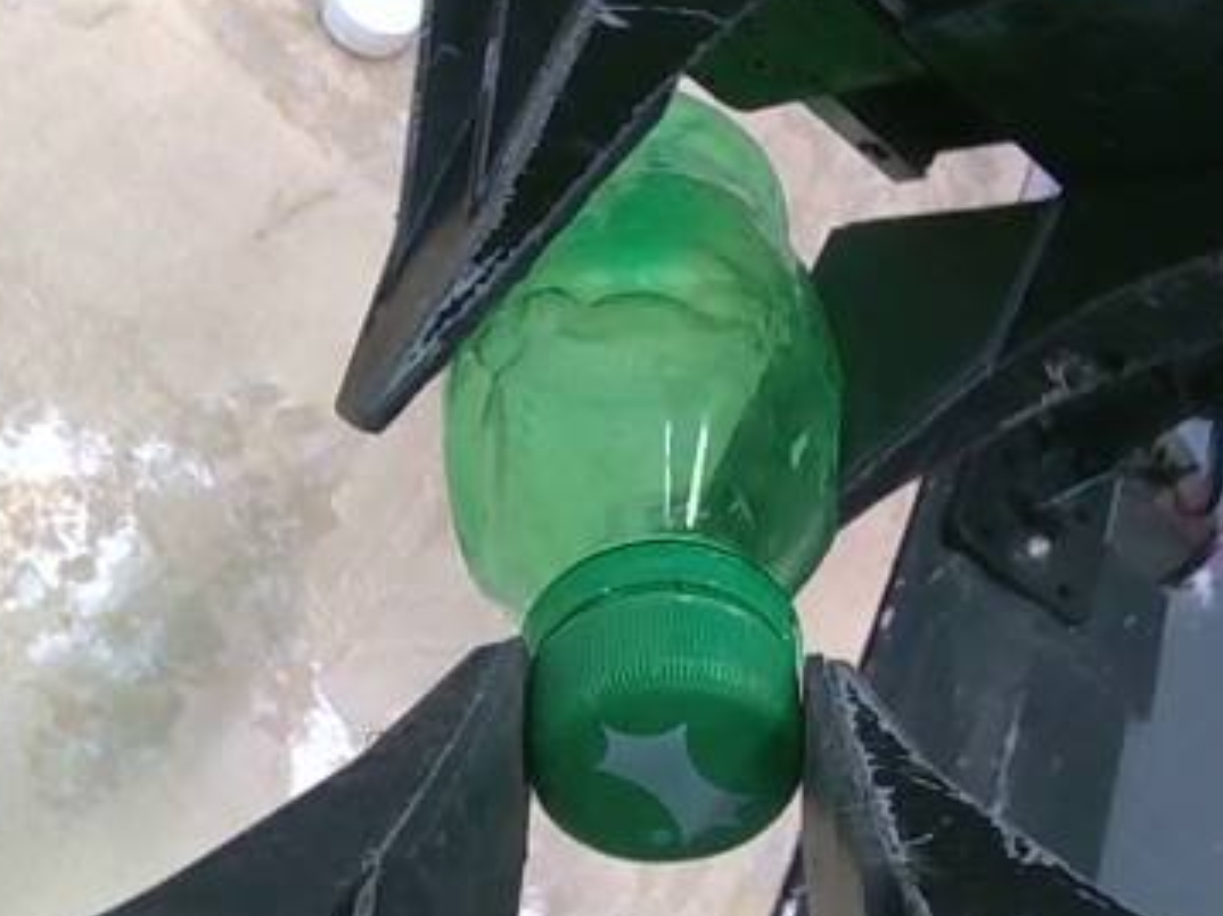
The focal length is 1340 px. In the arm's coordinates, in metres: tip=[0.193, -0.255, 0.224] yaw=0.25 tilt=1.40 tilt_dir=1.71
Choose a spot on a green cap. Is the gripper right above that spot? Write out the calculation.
Green cap: pixel (664, 722)
Spot straight below the gripper: (662, 678)
Gap right in the image ≈ -0.005 m
Gap up in the image ≈ -0.009 m
Image right, in the arm's axes = (cos(yaw), sin(yaw)) = (cos(0.25), sin(0.25)) = (0.969, 0.247)
Image up, in the arm's axes = (-sin(yaw), cos(yaw)) = (-0.247, 0.969)
Move = gap right × image right + gap up × image up = -0.005 × (0.969, 0.247) + (-0.009) × (-0.247, 0.969) = (-0.003, -0.010) m
Target = tip + move = (0.193, -0.255) + (-0.003, -0.010) = (0.190, -0.265) m
Distance to move = √((-0.003)² + (-0.010)²) = 0.010 m
Lined up (within 0.02 m)? 0.010 < 0.02, so yes
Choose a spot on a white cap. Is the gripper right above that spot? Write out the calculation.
White cap: pixel (377, 5)
Spot straight below the gripper: (662, 678)
Gap right in the image ≈ -0.001 m
Gap up in the image ≈ 0.294 m
Image right, in the arm's axes = (cos(yaw), sin(yaw)) = (cos(0.25), sin(0.25)) = (0.969, 0.247)
Image up, in the arm's axes = (-sin(yaw), cos(yaw)) = (-0.247, 0.969)
Move = gap right × image right + gap up × image up = -0.001 × (0.969, 0.247) + 0.294 × (-0.247, 0.969) = (-0.074, 0.285) m
Target = tip + move = (0.193, -0.255) + (-0.074, 0.285) = (0.119, 0.030) m
Distance to move = √((-0.074)² + 0.285²) = 0.294 m
Lined up (within 0.02 m)? 0.294 ≥ 0.02, so no
